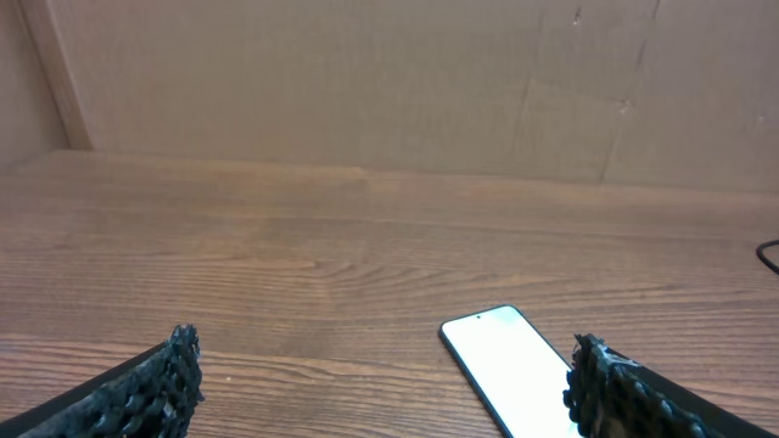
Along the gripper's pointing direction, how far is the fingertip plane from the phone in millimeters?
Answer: 141 mm.
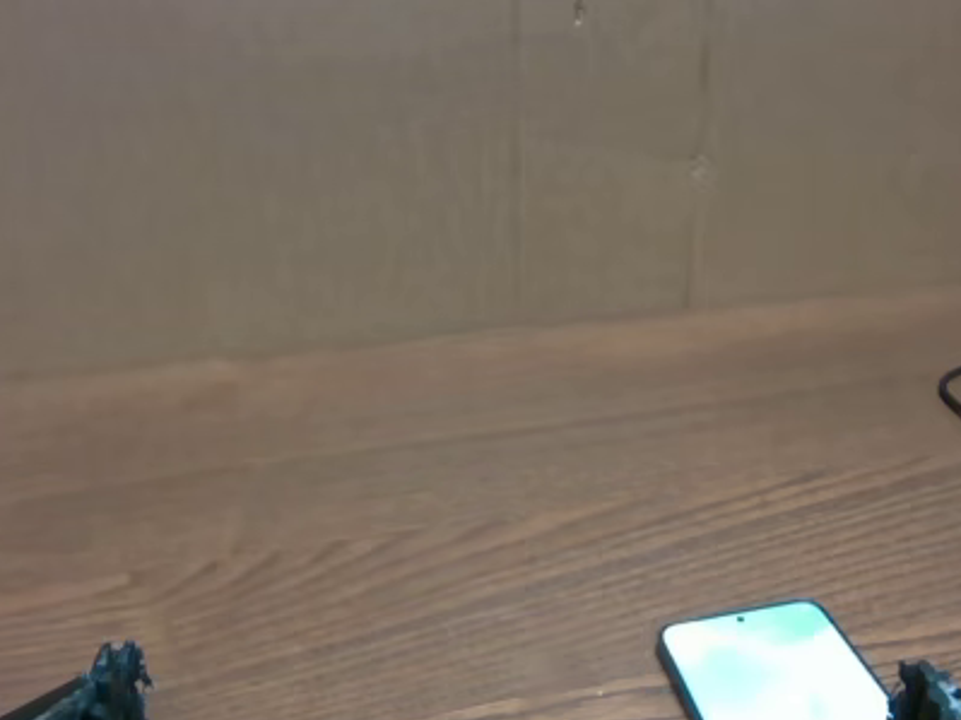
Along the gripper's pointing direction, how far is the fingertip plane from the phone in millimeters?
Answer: 151 mm.
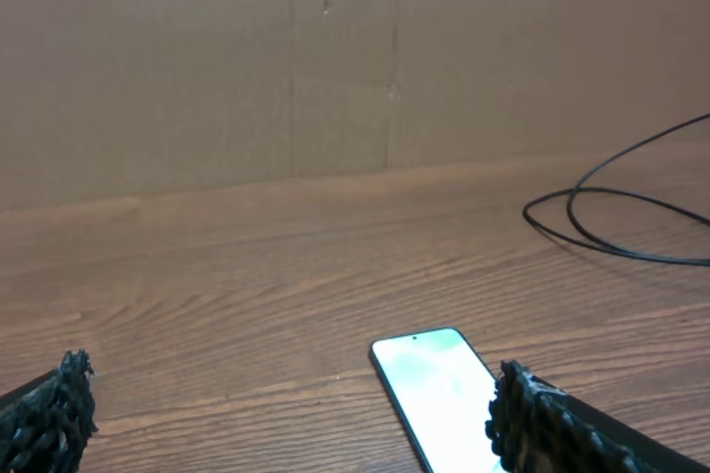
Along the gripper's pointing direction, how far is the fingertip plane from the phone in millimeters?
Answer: 156 mm.
